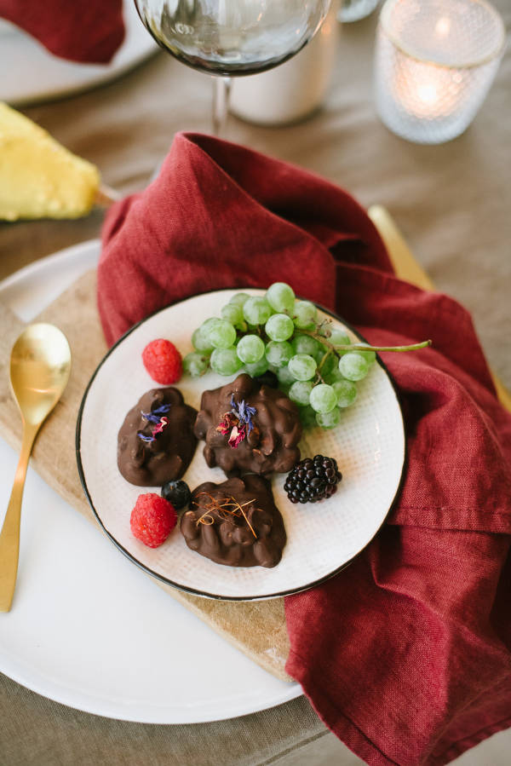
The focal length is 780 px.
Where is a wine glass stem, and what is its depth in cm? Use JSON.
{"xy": [221, 103], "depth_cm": 47.5}
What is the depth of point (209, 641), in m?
0.382
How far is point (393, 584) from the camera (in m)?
0.379
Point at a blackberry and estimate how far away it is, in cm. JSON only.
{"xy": [312, 480], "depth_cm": 38.0}
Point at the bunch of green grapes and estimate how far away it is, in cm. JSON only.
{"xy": [285, 352], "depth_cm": 39.4}
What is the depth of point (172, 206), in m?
0.422
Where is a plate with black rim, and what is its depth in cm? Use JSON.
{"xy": [304, 524], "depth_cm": 39.0}
